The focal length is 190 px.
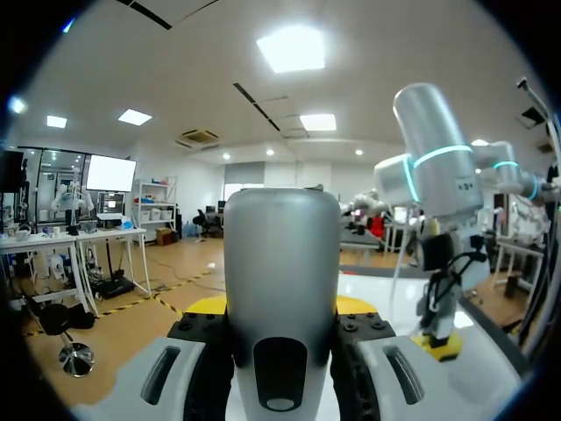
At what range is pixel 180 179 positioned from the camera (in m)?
4.61

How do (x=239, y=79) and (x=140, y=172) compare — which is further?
(x=140, y=172)

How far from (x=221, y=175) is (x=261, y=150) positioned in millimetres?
1993

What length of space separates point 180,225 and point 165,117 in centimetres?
297.9

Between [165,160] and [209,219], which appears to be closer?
[165,160]

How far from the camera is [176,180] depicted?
4.33 meters

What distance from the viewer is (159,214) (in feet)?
12.64

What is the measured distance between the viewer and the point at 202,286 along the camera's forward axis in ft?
6.70

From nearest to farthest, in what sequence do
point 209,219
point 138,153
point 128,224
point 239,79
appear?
point 128,224, point 239,79, point 138,153, point 209,219

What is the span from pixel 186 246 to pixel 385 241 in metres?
4.80

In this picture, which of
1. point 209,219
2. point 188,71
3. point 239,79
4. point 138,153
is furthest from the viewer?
point 209,219

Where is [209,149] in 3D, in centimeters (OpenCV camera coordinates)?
(-202.6, -182.1, 450.3)

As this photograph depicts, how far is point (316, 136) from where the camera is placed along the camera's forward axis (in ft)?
12.29

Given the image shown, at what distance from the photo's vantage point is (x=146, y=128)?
2.81 meters

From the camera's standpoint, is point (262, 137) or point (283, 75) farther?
point (262, 137)

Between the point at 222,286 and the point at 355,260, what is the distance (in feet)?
8.01

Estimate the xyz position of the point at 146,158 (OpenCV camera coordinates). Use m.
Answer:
(-3.507, -1.489, 3.589)

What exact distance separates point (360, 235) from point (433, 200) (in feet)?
6.12

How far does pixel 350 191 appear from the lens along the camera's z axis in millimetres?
4841

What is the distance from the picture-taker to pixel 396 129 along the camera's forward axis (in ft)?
9.11

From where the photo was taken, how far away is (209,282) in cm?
218.5

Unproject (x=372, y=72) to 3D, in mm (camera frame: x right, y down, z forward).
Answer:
(1010, -1678, 1487)

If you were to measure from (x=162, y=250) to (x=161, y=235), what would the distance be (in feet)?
1.66
